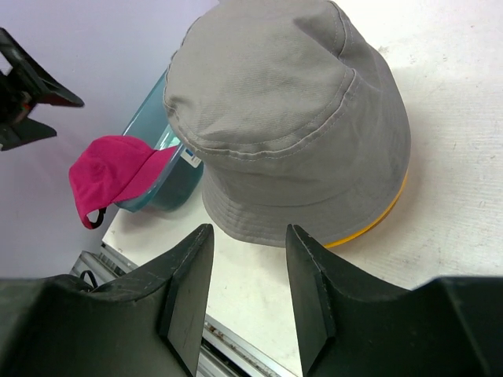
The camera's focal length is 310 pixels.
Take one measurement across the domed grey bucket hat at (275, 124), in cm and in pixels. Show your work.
Actual span ≈ 16.4 cm
Opposite edges: (199, 157), (392, 76)
Span in pixels = √((392 − 199)² + (157 − 76)²) = 209 px
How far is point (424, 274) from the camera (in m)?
0.28
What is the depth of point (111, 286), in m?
0.07
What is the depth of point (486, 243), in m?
0.27
